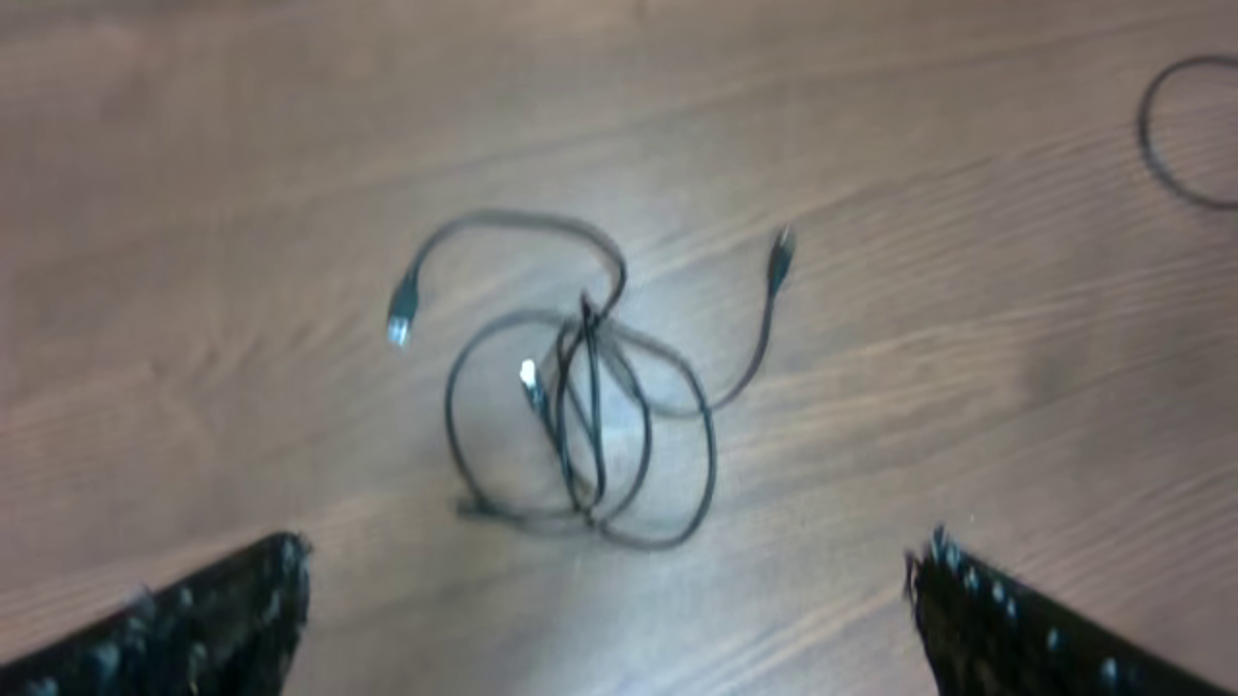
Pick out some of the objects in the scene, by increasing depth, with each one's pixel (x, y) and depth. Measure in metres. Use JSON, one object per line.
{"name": "black USB cable", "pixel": [561, 389], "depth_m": 0.430}
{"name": "black USB cable", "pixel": [1159, 169], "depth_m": 0.521}

